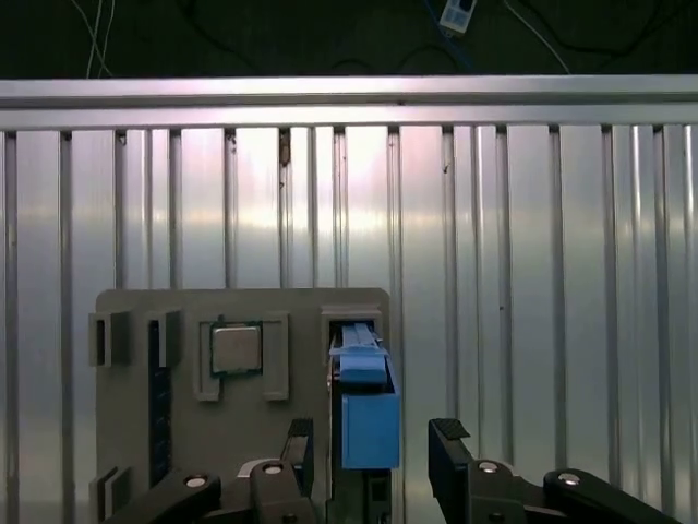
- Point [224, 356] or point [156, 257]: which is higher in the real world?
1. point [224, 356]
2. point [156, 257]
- 1.
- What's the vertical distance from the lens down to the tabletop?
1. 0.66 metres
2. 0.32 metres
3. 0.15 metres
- 2.
